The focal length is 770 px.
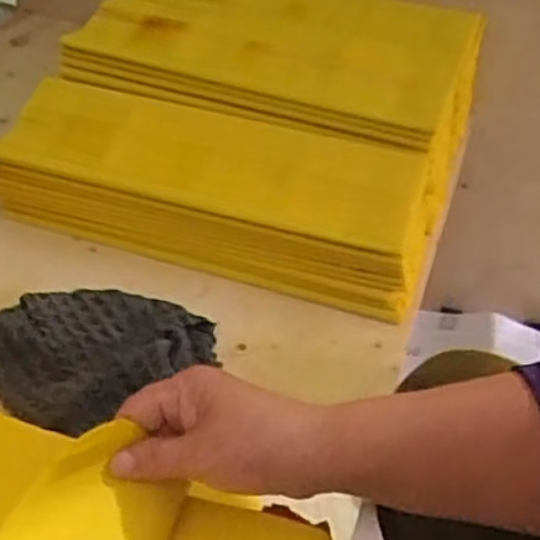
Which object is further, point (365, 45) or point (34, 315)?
point (365, 45)

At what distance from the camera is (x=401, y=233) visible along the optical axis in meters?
0.62

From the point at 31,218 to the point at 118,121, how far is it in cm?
11.8

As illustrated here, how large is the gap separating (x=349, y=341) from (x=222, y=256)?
0.412 feet

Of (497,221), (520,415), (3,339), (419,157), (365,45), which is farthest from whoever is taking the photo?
(497,221)

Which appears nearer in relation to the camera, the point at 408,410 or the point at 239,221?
the point at 408,410

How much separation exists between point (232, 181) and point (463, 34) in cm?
38.8

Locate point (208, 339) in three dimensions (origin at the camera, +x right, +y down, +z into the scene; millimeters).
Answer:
(-47, 53, 591)

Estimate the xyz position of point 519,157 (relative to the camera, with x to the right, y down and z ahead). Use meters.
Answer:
(0.305, -0.138, 0.964)

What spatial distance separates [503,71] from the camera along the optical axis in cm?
89.7

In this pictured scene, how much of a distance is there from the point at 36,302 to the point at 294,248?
20.4 cm

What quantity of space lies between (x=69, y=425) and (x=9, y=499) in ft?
0.30

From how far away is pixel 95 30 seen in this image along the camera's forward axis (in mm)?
734

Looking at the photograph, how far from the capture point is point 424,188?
68.3 centimetres

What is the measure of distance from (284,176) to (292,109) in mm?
79

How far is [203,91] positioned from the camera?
0.71 meters

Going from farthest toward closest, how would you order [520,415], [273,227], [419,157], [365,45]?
[365,45], [419,157], [273,227], [520,415]

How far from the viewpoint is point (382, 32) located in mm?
852

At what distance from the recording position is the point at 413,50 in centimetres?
85.8

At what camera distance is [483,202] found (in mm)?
1011

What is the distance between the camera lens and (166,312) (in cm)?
59.4

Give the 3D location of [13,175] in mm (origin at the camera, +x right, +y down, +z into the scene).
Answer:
(-223, -82, 658)

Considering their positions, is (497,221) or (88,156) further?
(497,221)
